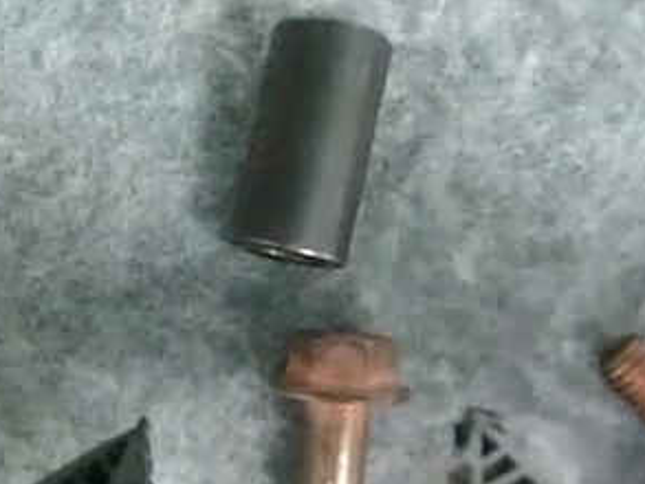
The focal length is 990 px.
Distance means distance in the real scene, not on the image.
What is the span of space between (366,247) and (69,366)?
0.164 ft

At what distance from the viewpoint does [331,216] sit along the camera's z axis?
0.145 m

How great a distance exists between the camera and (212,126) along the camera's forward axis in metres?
0.157

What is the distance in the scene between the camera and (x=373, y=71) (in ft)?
0.490

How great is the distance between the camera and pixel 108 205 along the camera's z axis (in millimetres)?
153

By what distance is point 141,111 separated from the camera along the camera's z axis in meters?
0.155

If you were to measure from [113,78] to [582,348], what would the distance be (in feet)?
0.278

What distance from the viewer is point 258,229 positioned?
145 millimetres

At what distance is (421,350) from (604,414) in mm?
30

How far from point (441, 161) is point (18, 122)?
6.7 cm

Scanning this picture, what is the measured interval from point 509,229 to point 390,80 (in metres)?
0.030

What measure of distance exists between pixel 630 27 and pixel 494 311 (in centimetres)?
5.1

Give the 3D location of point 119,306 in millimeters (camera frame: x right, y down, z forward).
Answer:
(-31, 10, 151)

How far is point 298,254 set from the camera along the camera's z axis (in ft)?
0.474

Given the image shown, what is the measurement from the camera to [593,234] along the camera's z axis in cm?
16.4

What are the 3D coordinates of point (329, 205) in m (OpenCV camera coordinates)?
(0.001, -0.005, 0.145)

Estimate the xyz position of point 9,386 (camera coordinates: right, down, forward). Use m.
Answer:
(-0.048, 0.022, 0.147)

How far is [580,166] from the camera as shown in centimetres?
16.5
